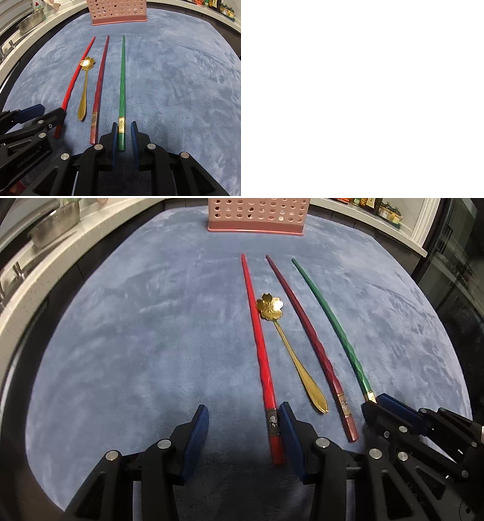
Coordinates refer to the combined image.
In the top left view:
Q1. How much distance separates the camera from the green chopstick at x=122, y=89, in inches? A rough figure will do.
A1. 6

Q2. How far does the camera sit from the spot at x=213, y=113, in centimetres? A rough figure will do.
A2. 11

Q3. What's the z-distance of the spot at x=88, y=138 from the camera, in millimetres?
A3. 124

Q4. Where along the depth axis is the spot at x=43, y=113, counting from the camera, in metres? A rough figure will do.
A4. 0.15

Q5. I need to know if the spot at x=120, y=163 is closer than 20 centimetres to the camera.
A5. yes

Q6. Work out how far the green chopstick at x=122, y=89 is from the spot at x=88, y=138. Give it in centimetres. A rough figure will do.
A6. 8

